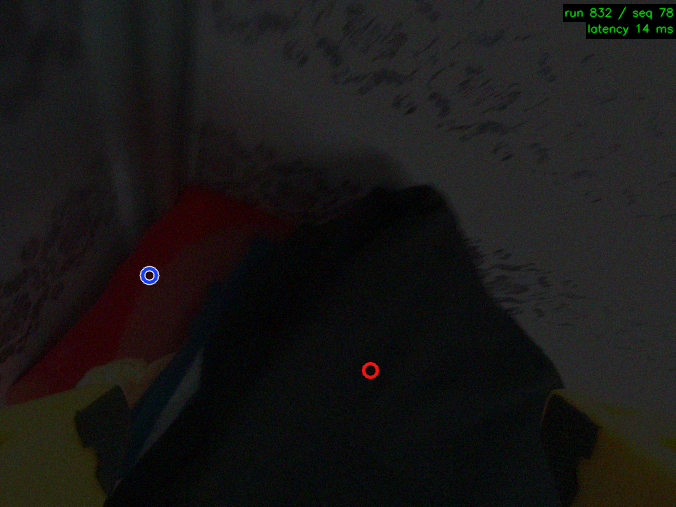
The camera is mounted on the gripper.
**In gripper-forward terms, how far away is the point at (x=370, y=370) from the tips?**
roughly 0.087 metres

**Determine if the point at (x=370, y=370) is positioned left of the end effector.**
no

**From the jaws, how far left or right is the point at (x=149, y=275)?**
0.122 metres to the left

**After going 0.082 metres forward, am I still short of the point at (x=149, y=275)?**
yes

